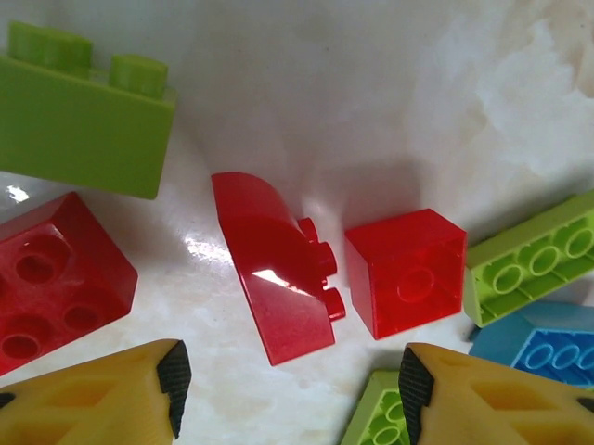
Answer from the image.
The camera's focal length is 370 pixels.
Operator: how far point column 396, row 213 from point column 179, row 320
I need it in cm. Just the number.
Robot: 8.3
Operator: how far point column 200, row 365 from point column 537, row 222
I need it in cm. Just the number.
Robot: 13.6
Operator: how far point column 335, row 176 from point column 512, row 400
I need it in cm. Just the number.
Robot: 7.3
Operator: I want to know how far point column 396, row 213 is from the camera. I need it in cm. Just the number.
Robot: 12.7
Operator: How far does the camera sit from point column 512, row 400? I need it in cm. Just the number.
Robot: 7.0
